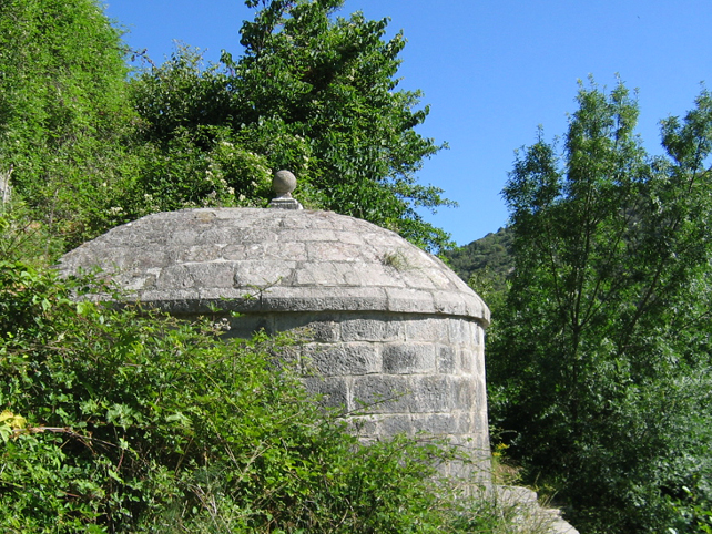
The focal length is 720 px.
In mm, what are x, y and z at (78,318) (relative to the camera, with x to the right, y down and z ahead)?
(-1302, 242, 3362)

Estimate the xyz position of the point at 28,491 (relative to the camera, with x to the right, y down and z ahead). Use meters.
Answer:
(-1.28, 0.88, 2.79)

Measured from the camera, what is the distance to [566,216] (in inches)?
452

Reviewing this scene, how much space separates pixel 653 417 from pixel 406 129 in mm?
6848

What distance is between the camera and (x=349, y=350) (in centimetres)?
460

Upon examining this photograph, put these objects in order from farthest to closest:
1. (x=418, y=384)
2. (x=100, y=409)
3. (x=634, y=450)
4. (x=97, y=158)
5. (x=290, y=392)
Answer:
(x=97, y=158), (x=634, y=450), (x=418, y=384), (x=290, y=392), (x=100, y=409)

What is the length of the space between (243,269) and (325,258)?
1.84 ft

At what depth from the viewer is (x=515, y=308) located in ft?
38.9

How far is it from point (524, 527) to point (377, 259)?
1.99m

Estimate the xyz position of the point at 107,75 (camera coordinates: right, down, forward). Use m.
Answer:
(-4.27, -3.28, 12.38)

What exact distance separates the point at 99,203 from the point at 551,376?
6838mm

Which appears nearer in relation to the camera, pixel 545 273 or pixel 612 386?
pixel 612 386

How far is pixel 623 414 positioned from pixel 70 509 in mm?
7694

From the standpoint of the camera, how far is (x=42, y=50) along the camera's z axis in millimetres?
10295

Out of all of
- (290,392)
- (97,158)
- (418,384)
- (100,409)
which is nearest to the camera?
(100,409)

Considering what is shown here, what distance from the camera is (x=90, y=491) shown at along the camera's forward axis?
123 inches

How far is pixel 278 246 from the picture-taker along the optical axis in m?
4.91

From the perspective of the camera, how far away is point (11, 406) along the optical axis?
2974 millimetres

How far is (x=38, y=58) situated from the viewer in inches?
404

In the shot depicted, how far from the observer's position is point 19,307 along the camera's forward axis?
317 centimetres

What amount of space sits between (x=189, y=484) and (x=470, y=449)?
7.01 ft

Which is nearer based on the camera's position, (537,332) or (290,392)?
(290,392)

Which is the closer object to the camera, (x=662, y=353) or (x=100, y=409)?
(x=100, y=409)
